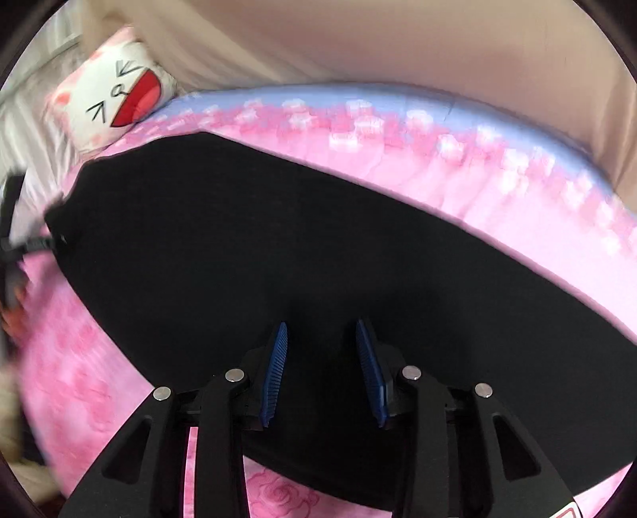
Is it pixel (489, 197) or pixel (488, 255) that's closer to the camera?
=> pixel (488, 255)
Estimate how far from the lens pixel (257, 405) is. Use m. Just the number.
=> 0.066
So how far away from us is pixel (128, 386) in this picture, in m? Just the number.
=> 0.122
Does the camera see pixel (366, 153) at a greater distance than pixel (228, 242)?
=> yes
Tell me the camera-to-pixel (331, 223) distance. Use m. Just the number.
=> 0.165
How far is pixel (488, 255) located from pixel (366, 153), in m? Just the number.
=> 0.170
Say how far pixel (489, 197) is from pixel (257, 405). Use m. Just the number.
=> 0.251
